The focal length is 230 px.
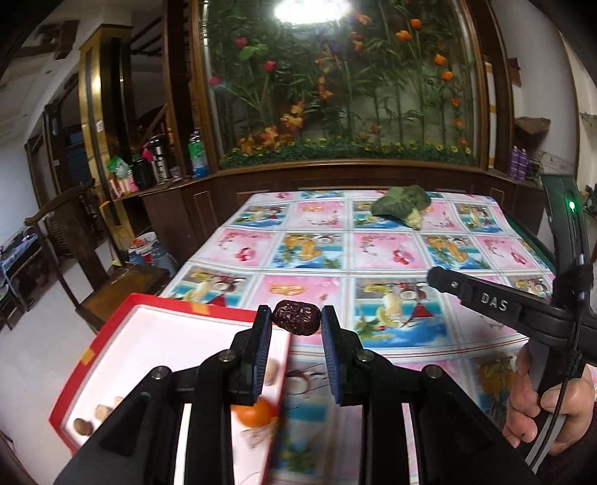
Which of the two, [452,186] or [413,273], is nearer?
[413,273]

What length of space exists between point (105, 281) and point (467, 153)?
217.3 cm

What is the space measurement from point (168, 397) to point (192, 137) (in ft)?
5.106

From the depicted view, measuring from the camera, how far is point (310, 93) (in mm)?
1090

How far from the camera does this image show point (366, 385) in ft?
0.214

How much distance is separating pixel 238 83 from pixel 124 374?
1517 mm

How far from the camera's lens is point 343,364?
0.073 m

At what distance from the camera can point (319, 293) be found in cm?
32.4

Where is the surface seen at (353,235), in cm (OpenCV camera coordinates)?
(11.7, -3.3, 45.6)

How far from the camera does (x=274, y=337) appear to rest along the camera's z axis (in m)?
0.260

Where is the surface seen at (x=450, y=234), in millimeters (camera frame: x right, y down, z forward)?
(334, -38, 419)

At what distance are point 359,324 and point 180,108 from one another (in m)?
1.685

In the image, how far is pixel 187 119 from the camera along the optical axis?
1311mm

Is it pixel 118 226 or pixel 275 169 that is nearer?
pixel 275 169

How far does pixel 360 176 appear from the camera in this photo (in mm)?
1229

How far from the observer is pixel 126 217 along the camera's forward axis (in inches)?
64.23

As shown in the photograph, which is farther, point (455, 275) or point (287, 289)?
point (287, 289)

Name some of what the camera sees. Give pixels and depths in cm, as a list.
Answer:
- leafy green vegetable (405, 203): 44.7 cm
- dark wrinkled red date (297, 318): 11.5 cm
- red box (112, 328): 24.0 cm
